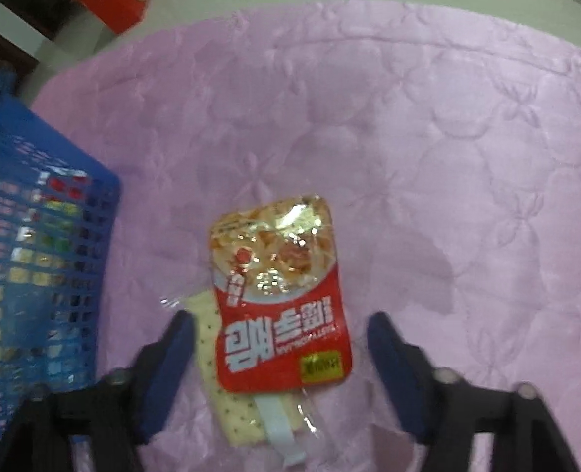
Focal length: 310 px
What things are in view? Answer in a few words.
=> Blue basket, two packets, quilted cloth, black gripper fingers
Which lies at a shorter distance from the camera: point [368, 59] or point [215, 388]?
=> point [215, 388]
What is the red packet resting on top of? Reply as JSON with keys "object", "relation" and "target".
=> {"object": "red packet", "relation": "on", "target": "pale yellow packet"}
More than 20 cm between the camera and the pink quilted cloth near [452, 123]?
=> no
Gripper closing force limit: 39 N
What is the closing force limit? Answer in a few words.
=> 39 N
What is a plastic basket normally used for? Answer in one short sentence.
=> It is used for holding and carrying things.
